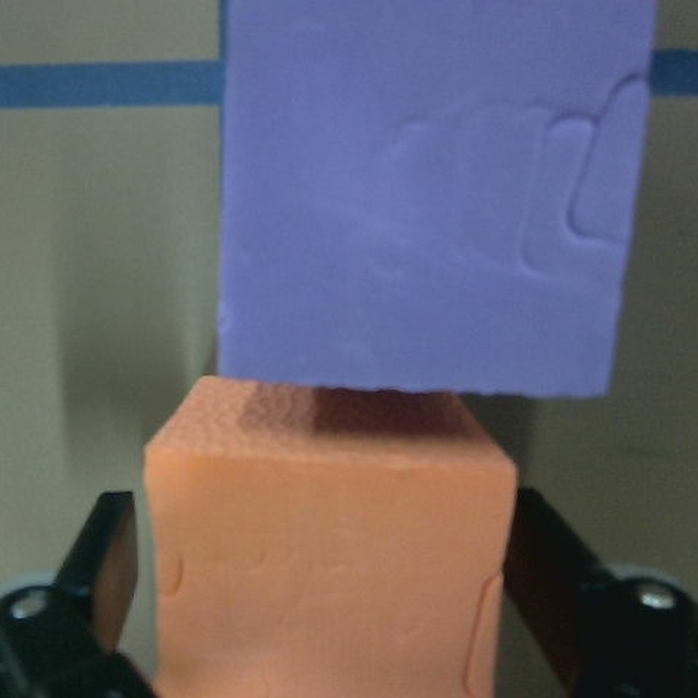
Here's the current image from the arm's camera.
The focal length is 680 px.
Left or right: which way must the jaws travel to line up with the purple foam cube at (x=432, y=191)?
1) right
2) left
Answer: 1
